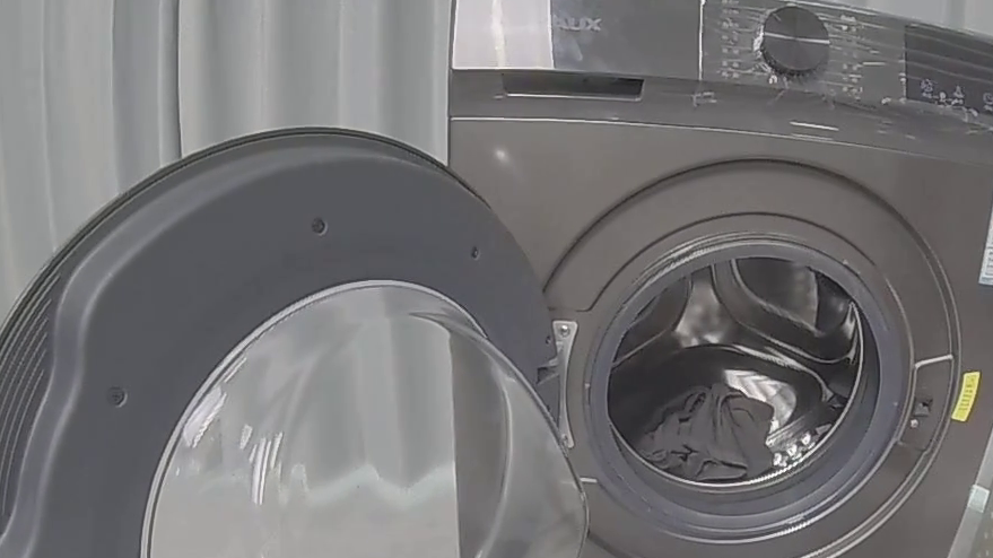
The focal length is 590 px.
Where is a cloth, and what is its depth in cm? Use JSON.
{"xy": [714, 433], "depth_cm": 76.2}
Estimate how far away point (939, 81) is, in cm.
45.9
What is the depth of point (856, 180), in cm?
50.0
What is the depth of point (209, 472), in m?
0.26
